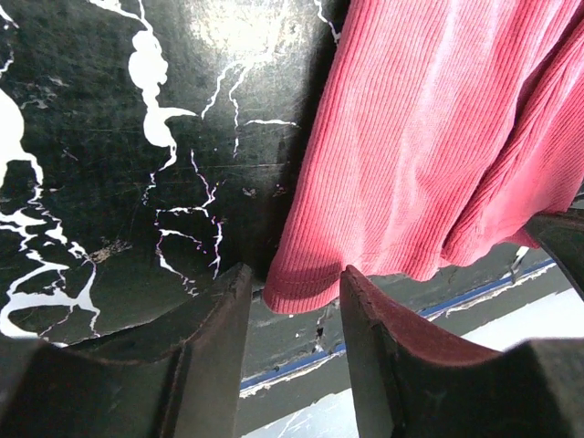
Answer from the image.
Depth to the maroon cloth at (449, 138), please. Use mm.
146
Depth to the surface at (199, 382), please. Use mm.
73
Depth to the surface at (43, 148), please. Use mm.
93
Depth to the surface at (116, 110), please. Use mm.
96
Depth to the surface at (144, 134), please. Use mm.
102
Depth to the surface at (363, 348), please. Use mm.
91
